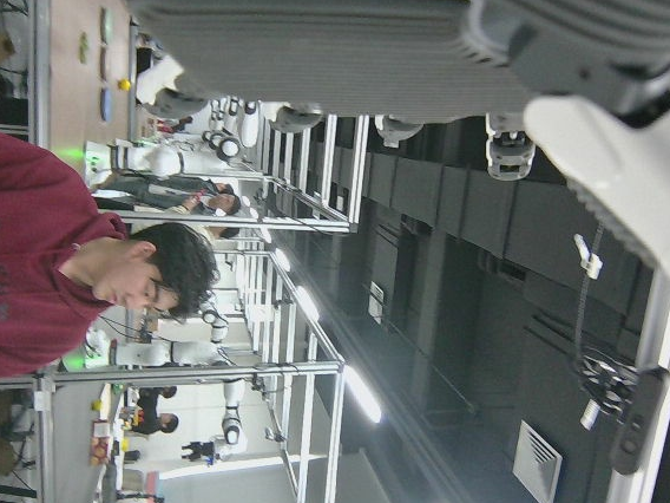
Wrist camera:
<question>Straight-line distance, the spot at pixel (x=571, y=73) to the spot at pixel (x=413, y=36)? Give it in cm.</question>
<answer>2.7 centimeters</answer>
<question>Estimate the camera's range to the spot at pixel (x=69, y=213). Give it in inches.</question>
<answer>50.2 inches</answer>
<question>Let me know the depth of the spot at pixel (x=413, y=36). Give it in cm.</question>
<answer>9.4 centimeters</answer>
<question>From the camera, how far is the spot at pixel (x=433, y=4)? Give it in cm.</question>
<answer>8.8 centimeters</answer>
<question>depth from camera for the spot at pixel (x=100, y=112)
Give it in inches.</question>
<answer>118.0 inches</answer>
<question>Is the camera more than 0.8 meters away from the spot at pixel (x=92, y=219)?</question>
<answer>yes</answer>
